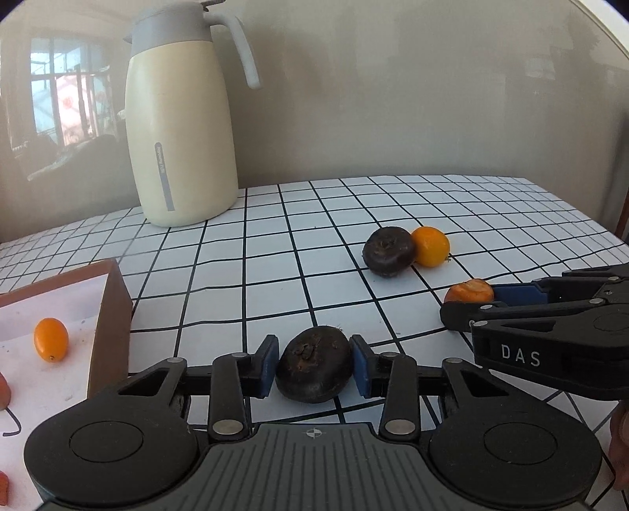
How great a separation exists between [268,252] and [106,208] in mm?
366

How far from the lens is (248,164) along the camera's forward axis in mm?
433

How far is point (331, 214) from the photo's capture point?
0.34 m

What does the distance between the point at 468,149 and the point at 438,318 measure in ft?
1.45

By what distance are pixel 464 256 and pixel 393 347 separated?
0.14 metres

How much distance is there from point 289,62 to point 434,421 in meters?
0.46

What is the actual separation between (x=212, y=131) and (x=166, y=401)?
30.3 centimetres

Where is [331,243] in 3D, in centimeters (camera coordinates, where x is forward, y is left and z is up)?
(27.9, -1.7, 2.6)

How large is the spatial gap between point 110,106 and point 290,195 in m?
0.34

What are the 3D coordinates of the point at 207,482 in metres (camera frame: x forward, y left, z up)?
(0.042, 0.020, -0.040)

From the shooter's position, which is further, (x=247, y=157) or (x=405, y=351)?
(x=247, y=157)

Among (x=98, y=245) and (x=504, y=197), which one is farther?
(x=504, y=197)

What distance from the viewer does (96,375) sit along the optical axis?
0.11m

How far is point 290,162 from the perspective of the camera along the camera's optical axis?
0.45 meters

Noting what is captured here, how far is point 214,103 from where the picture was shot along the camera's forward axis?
10.99 inches

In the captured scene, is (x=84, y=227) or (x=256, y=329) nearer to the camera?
(x=256, y=329)

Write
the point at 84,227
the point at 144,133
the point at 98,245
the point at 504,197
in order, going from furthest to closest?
the point at 504,197
the point at 84,227
the point at 98,245
the point at 144,133

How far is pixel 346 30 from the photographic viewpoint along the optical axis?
0.34 metres

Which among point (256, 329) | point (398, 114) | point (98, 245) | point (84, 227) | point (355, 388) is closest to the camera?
point (355, 388)

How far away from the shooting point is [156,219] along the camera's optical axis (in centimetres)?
31.6

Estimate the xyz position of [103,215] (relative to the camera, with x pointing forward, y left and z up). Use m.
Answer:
(0.386, 0.343, 0.091)

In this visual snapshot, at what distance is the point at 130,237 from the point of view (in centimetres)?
31.3

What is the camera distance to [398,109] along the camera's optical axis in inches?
16.54
